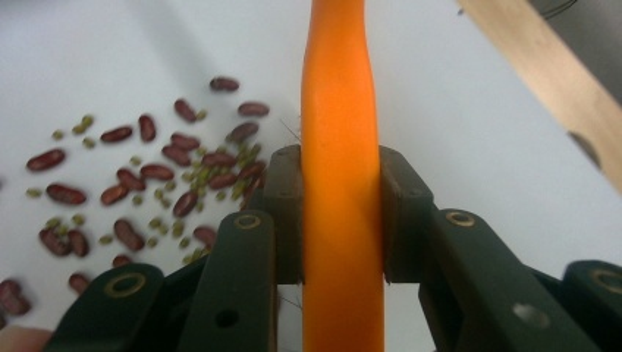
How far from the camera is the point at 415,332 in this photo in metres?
0.17

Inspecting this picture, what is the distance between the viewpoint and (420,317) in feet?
0.58

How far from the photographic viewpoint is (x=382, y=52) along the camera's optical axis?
21.8cm

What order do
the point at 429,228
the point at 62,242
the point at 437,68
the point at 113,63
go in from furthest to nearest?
1. the point at 437,68
2. the point at 113,63
3. the point at 62,242
4. the point at 429,228

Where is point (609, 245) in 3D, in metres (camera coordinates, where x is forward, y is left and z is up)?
(0.223, -0.210, -0.049)

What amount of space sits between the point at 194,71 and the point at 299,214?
0.14 metres

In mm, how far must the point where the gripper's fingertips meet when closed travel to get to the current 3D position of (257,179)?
72

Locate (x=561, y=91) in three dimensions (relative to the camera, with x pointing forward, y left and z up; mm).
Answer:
(269, -213, 72)

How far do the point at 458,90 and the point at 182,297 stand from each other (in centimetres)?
22.4

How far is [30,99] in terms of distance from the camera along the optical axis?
158 mm

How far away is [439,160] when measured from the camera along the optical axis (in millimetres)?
206

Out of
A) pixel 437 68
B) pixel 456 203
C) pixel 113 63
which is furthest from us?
pixel 437 68

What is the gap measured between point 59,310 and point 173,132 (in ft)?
0.31

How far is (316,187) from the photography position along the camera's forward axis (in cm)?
8.2

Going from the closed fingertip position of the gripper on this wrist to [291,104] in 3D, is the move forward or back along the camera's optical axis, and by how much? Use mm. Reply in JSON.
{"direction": "forward", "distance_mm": 78}

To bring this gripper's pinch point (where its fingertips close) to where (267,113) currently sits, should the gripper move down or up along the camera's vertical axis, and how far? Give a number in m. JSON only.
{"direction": "up", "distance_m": 0.043}

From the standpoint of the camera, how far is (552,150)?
9.17 inches

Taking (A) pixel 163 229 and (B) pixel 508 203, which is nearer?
(A) pixel 163 229

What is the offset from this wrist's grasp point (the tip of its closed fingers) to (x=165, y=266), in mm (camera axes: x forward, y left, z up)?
(40, 79, -37)

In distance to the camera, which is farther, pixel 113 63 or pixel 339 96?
pixel 113 63

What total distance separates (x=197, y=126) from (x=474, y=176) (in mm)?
176

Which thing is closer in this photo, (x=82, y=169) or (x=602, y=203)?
(x=82, y=169)

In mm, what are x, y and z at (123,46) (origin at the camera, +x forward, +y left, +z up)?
(176, 103, 72)

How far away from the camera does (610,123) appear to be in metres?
0.27

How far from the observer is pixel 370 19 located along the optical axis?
222mm

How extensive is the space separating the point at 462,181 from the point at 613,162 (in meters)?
0.16

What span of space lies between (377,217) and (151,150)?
0.431 feet
